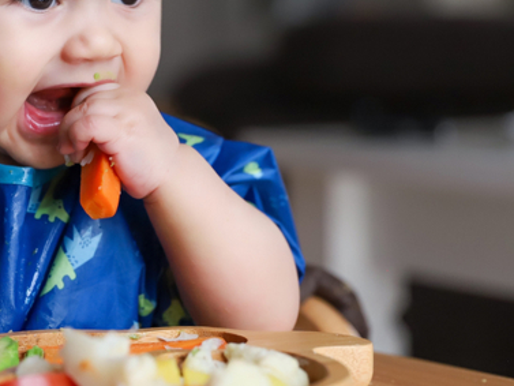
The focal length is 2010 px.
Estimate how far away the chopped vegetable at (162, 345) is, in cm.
68.3
